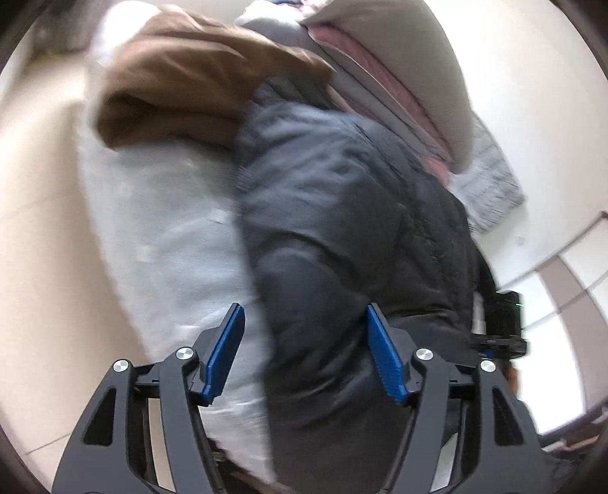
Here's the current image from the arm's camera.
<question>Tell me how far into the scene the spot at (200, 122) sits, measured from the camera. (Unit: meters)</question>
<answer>0.18 m</answer>
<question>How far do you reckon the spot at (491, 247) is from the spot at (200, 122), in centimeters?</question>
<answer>252 cm</answer>
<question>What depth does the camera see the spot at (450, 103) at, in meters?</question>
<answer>0.48 m</answer>
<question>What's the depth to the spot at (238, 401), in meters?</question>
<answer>0.12 m</answer>
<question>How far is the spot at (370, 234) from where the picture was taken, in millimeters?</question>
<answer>122 mm</answer>
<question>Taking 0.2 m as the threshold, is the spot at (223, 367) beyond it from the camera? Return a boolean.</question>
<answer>false</answer>
